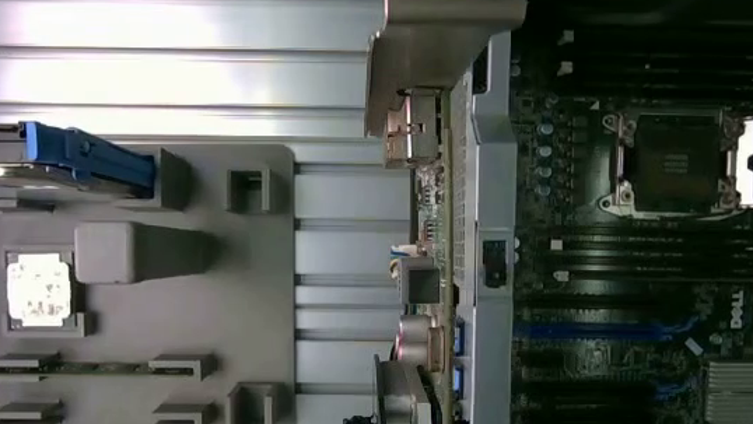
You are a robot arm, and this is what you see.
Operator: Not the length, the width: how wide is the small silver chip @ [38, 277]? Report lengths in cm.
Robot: 4.5
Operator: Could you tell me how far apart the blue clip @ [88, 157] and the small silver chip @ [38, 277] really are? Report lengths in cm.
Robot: 15.1
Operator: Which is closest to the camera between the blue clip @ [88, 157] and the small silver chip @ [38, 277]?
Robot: blue clip
